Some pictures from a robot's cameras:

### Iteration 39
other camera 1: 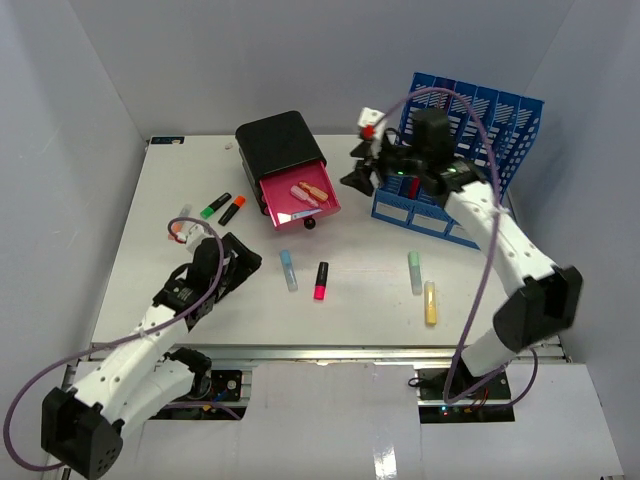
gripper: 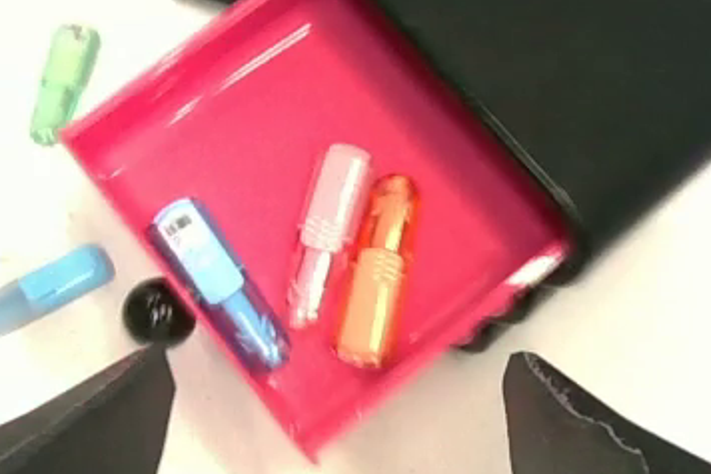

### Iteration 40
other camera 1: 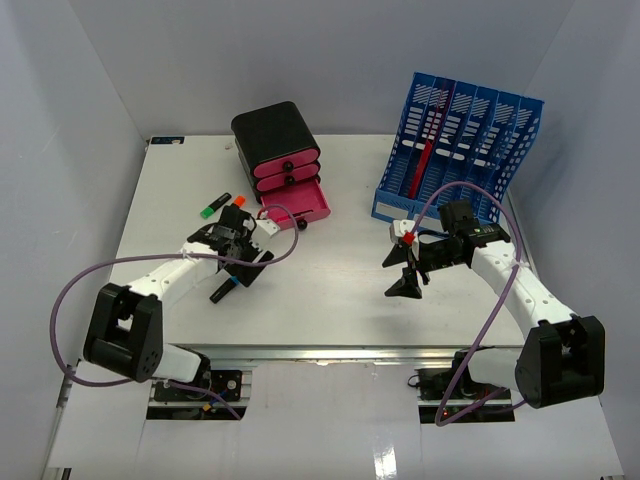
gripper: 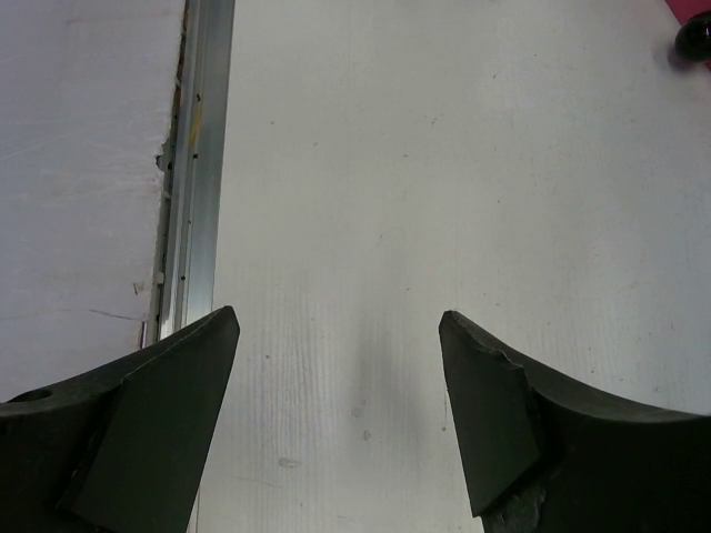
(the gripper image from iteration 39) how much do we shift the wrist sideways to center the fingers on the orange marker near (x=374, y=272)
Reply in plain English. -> The off-center distance of the orange marker near (x=374, y=272) from the gripper centerline is 0.7 cm right.
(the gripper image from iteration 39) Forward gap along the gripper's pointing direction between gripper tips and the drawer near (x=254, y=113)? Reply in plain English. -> Counting only the direction the gripper points, the drawer near (x=254, y=113) is ahead of the jaw tips by 21.9 cm.
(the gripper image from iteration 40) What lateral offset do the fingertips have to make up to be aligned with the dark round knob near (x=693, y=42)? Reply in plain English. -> The side offset from the fingertips to the dark round knob near (x=693, y=42) works out to 22.2 cm right.
